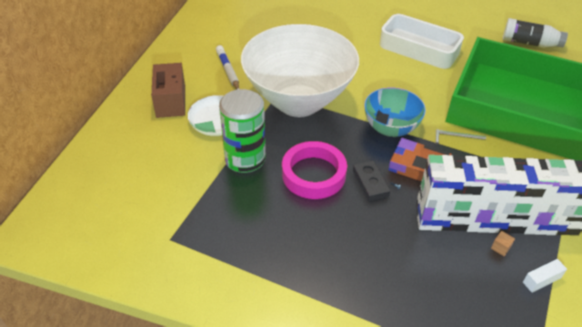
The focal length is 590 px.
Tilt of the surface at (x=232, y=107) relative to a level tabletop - 0 degrees
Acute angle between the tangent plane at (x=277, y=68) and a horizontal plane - 55 degrees
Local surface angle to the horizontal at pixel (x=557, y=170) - 0 degrees
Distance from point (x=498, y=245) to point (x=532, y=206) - 0.071 m
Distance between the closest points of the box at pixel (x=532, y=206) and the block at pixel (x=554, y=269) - 0.057 m
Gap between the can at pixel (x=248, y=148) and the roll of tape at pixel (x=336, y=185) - 0.032 m
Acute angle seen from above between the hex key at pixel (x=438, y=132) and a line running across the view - 10 degrees
